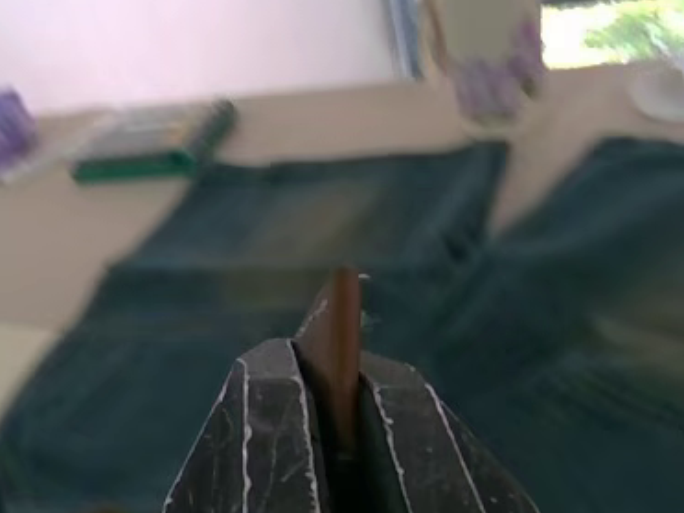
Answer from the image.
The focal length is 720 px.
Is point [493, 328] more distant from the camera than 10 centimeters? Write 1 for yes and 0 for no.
1
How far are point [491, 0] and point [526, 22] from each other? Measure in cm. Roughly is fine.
3 centimeters.
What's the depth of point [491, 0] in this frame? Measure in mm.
518 millimeters.
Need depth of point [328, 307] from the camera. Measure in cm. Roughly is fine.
9 centimeters.
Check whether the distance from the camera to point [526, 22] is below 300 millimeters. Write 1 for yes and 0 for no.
0
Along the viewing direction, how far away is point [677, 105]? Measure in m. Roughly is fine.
0.52 meters.
